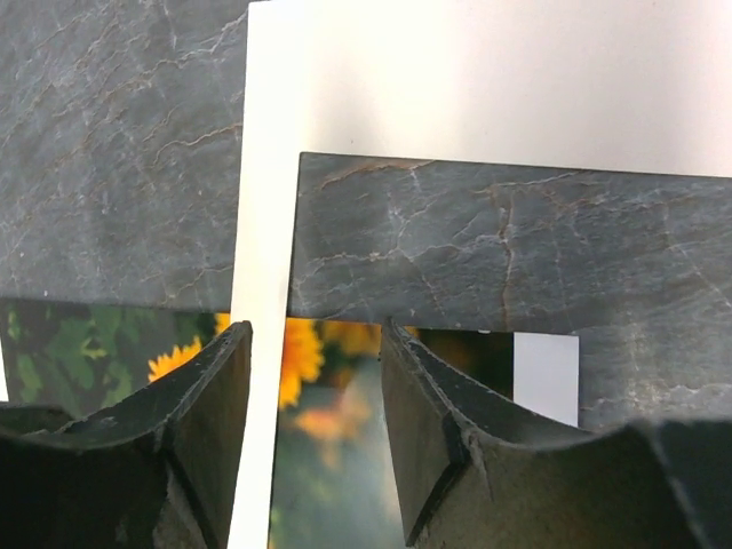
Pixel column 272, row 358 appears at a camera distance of 7.2in.
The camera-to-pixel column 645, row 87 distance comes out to 5.1in.
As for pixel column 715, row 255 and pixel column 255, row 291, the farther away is pixel column 255, row 291.
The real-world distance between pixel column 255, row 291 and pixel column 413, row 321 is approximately 2.4in.
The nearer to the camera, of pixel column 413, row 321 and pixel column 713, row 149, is pixel column 713, row 149.
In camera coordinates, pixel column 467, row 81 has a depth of 5.8in.
